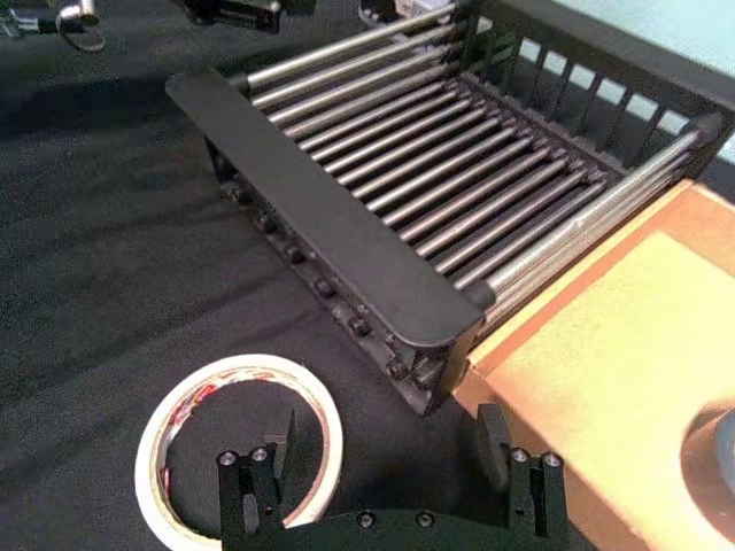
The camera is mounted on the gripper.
Is it the case that the point at (335, 456) is closer to the camera than the point at (463, 251)? -> Yes.
How far away from the viewer does the point at (234, 529) sit? I need it in cm. Digits only. -> 13.6
hey which is further back, the point at (252, 374) or the point at (185, 495) -> point at (252, 374)
How much more distant than the point at (60, 497) is the point at (627, 387)? I need it in cm. Digits only. -> 3.7
Compute the norm of the vector from the point at (60, 497) to the point at (463, 251). I need it in cm. Digits only. -> 23.7
